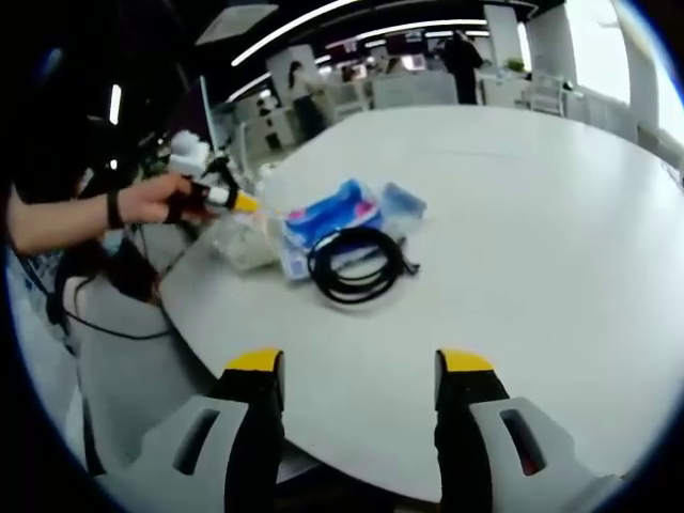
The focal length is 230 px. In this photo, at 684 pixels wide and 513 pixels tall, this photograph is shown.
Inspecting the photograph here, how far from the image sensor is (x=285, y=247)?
30.9cm

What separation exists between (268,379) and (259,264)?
26.3 cm

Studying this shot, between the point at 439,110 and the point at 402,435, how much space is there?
1.01 meters

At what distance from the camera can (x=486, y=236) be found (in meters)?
0.25

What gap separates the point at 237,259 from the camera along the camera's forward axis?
31.6 centimetres

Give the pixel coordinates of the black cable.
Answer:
(358, 264)

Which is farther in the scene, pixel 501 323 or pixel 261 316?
pixel 261 316

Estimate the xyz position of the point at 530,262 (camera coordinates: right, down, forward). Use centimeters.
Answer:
(20.8, 1.3, 20.4)

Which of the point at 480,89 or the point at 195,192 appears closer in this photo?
the point at 195,192

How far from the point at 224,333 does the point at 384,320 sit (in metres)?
0.21

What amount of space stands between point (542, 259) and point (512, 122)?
632 mm

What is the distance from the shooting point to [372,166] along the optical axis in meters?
0.48

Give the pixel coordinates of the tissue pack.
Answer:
(326, 214)

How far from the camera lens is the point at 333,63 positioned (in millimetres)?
2723

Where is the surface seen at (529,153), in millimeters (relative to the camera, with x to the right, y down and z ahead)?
(410, -226, 368)

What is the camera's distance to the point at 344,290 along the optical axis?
9.59 inches

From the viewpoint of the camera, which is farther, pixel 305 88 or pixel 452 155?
pixel 305 88

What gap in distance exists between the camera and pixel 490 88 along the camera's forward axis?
1868 mm

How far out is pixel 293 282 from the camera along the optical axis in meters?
0.29
